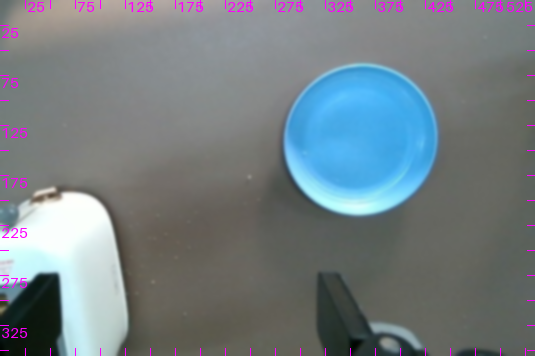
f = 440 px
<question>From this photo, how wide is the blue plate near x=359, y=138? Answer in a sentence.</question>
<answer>From the image, the width of the blue plate near x=359, y=138 is estimated at 19.7 cm.</answer>
